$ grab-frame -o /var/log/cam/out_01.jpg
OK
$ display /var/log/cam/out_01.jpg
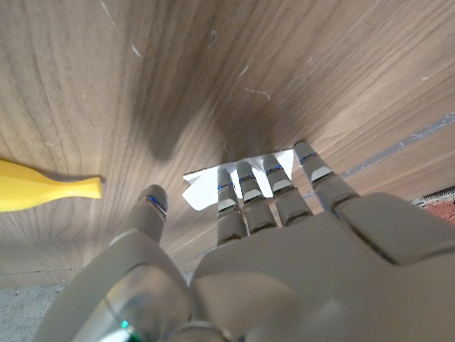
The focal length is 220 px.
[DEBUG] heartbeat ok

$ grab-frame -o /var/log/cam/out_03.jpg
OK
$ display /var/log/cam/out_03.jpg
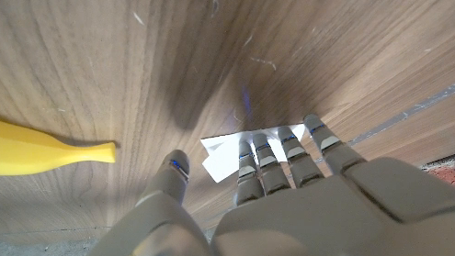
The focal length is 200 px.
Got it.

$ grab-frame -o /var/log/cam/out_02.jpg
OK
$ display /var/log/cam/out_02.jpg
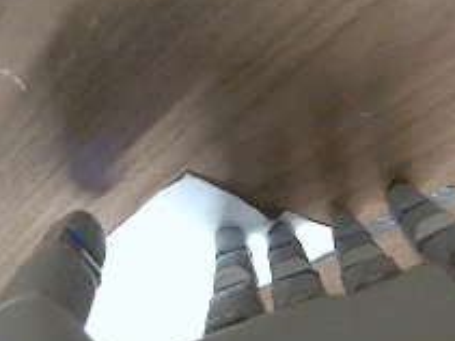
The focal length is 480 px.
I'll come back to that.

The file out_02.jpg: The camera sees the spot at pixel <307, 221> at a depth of 7.1 inches.
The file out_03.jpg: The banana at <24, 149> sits 4.6 inches from the camera.
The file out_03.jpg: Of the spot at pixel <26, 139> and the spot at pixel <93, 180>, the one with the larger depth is the spot at pixel <93, 180>.
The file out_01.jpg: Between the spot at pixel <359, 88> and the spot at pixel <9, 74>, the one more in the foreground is the spot at pixel <9, 74>.
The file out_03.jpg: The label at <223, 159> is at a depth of 6.6 inches.
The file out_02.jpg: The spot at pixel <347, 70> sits 4.9 inches from the camera.
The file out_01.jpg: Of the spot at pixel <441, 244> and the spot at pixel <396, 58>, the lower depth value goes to the spot at pixel <441, 244>.
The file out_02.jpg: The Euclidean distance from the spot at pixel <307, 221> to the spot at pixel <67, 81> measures 4.0 inches.
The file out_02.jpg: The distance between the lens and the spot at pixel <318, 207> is 7.0 inches.
